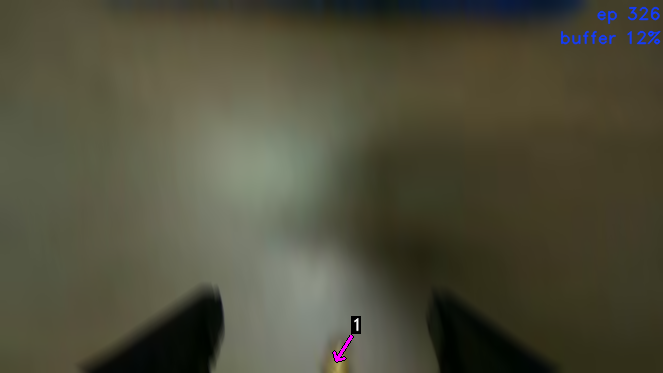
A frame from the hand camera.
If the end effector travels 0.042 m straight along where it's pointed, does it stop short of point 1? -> Yep
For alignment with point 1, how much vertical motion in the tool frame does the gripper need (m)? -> Down by 0.131 m
